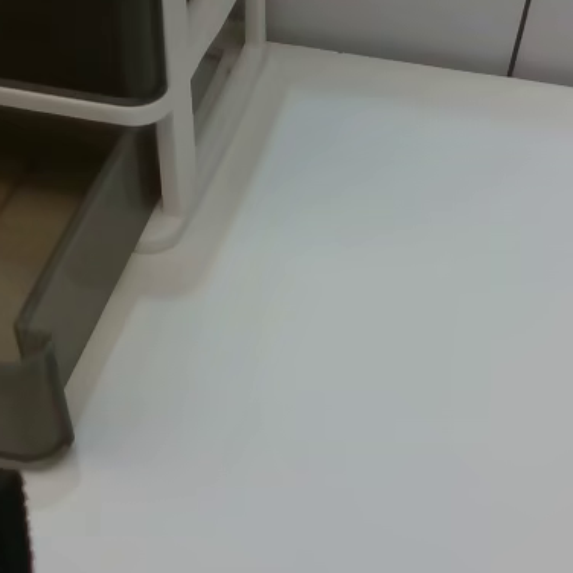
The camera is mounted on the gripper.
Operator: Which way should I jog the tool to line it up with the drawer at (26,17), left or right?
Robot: left
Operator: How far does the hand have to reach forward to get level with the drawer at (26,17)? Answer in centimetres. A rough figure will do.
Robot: 34
